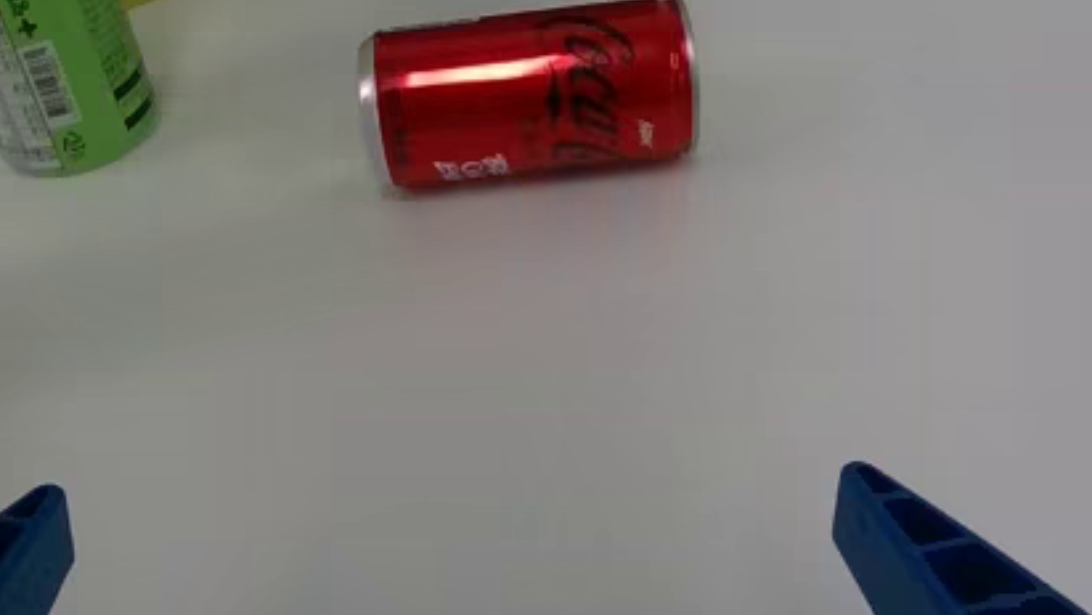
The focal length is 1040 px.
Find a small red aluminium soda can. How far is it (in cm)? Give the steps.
Pixel: (610, 80)
Edges: (364, 114), (696, 73)
Span in the image = √((696 - 364)² + (114 - 73)²) = 335 px
True span ≈ 10.3 cm
Depth = focal length × true span / span in the image = 1040 × 10.3 / 335 = 32.0 cm
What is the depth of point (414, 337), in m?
0.299
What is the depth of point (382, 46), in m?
0.332
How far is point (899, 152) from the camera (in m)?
0.338
